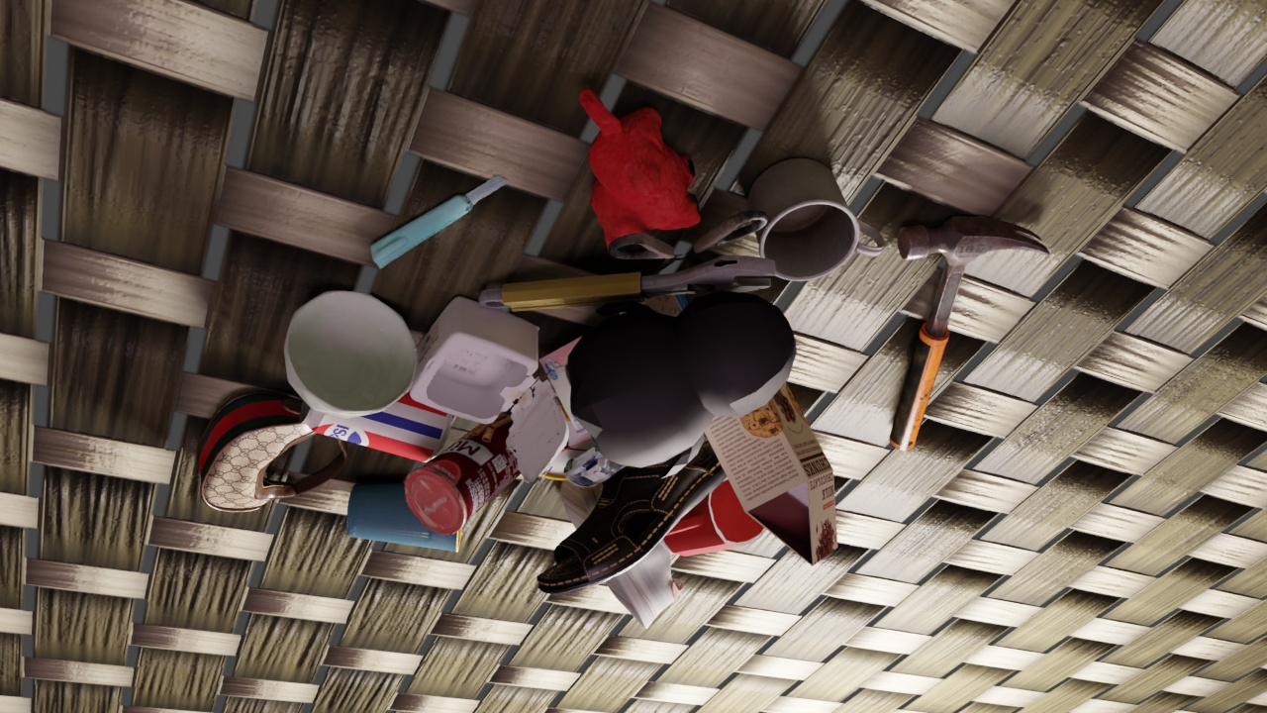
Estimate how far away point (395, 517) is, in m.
0.975
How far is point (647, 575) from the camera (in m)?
1.036
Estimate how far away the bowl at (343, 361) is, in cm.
81.7
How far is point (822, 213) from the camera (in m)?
0.741
